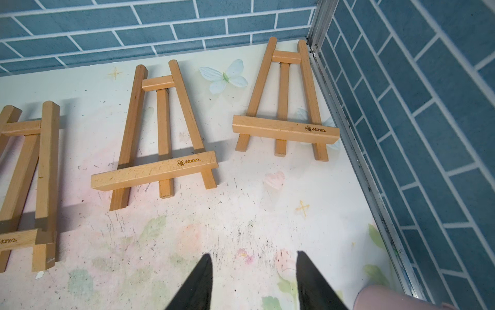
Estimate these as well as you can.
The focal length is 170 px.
the corner easel at 284,130 lateral offset from jaws: right 0.060 m
